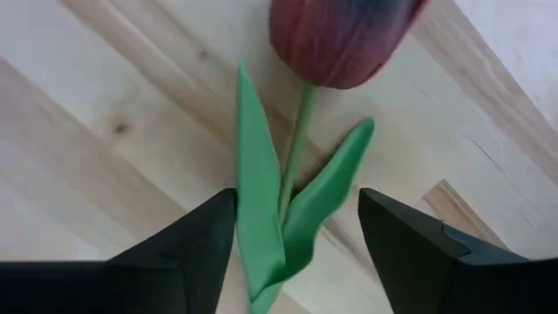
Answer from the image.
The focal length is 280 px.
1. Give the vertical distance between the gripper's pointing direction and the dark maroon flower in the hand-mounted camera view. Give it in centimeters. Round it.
6 up
